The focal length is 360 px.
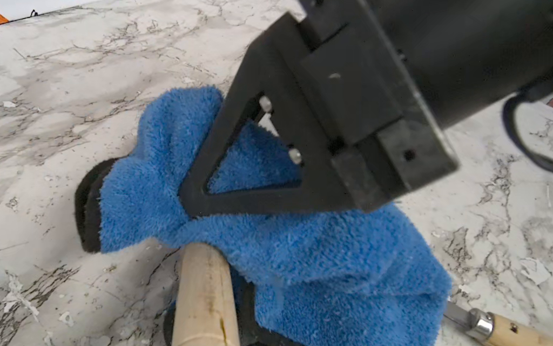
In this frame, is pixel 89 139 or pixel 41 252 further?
pixel 89 139

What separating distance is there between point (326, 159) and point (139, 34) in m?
0.397

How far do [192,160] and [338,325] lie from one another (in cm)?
9.3

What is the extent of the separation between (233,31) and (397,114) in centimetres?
44.0

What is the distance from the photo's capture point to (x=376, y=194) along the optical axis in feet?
0.373

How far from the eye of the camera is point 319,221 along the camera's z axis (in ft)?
0.476

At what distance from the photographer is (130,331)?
198 millimetres

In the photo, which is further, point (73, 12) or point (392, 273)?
point (73, 12)

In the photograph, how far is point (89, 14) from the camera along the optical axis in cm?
44.5

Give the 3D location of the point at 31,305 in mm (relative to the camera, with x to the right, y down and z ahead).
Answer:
(-145, 74, 187)

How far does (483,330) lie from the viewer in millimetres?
258

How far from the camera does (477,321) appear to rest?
0.854 feet

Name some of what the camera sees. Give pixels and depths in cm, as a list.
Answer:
- blue rag [315,264]: 14.4 cm
- held sickle [200,309]: 10.7 cm

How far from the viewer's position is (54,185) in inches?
9.80

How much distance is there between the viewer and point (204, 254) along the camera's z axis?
0.143 metres

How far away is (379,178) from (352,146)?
0.011 m

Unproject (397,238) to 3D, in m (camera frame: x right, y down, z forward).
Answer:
(0.043, 0.023, 0.150)

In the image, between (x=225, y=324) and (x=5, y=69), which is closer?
(x=225, y=324)
